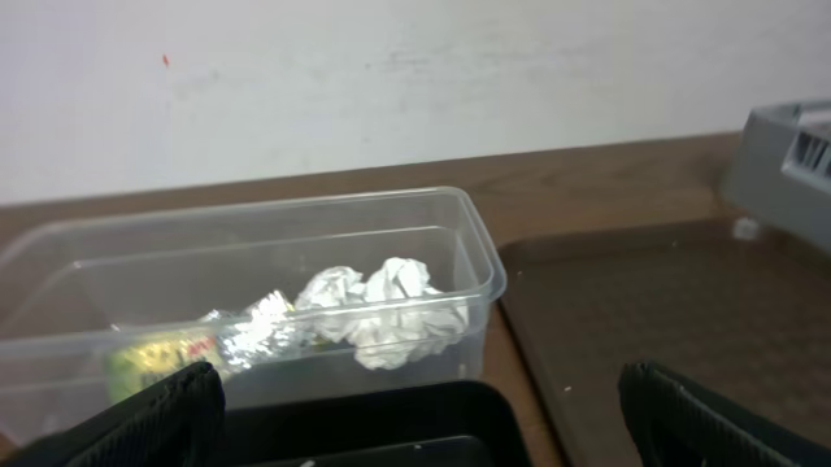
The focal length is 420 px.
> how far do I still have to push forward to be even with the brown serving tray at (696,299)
8.7in
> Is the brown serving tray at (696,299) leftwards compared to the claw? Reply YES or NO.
NO
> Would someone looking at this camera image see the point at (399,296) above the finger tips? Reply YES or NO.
YES
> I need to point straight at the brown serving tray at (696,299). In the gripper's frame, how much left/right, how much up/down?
9.2in to the right / 5.1in down
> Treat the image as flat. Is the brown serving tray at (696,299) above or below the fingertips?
above
